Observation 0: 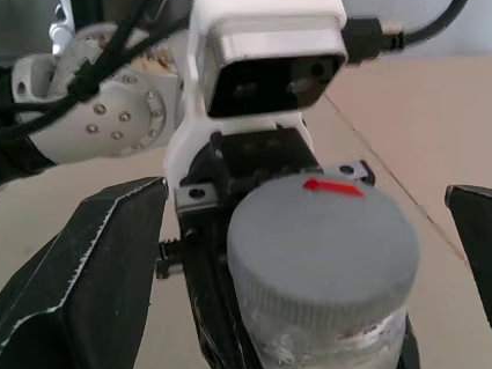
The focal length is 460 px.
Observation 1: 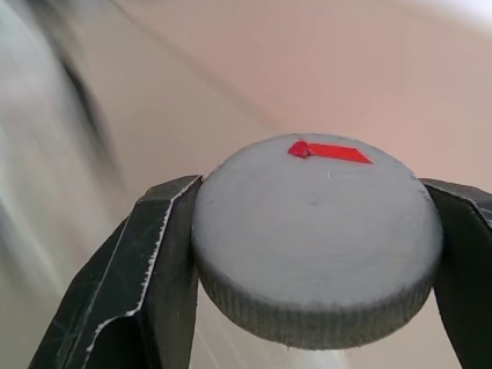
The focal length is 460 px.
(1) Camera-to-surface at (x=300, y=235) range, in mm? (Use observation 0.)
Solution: 107 mm
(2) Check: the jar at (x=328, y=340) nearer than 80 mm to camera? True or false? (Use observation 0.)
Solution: false
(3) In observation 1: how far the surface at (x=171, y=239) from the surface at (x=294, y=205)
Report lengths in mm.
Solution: 25 mm
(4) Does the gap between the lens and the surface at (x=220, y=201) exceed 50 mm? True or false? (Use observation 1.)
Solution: true
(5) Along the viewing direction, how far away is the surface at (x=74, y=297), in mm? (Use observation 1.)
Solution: 65 mm
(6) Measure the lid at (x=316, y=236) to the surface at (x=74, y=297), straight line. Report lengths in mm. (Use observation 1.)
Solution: 40 mm
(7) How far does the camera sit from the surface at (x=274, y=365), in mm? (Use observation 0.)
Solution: 110 mm
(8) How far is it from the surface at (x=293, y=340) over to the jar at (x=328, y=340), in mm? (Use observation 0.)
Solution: 8 mm
